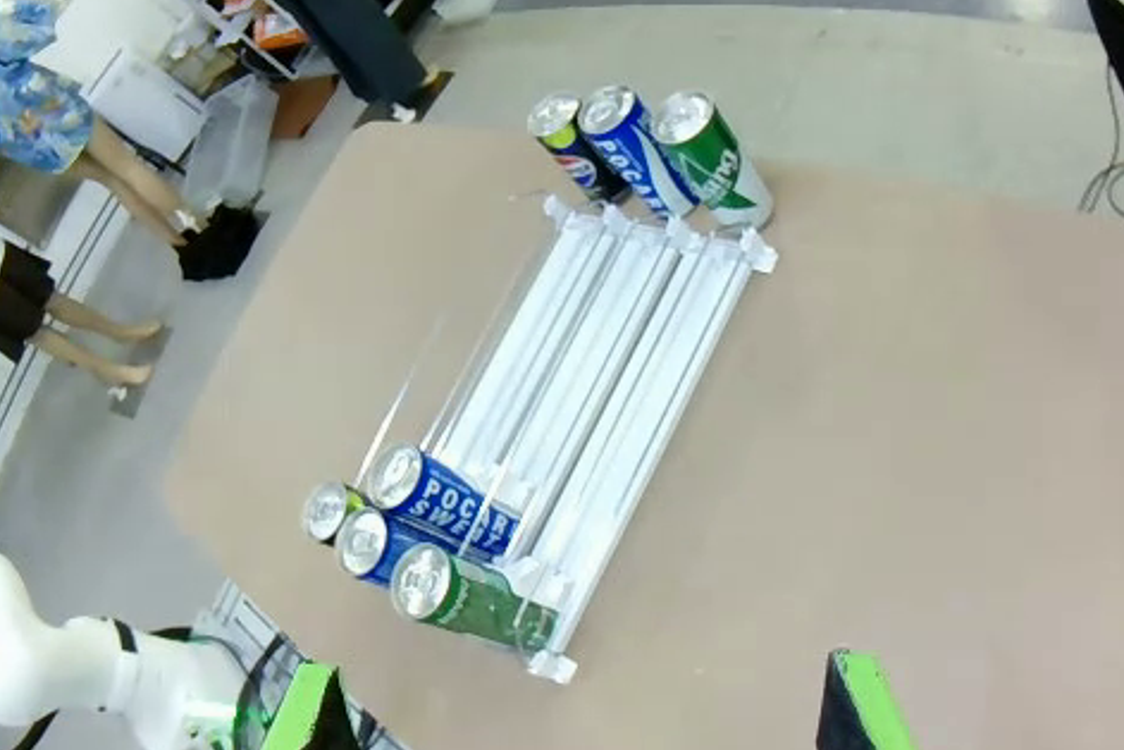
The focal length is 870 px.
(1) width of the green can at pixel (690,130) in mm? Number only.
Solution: 48
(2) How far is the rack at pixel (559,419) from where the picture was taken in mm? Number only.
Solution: 735
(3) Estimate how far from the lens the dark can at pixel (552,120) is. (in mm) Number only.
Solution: 732
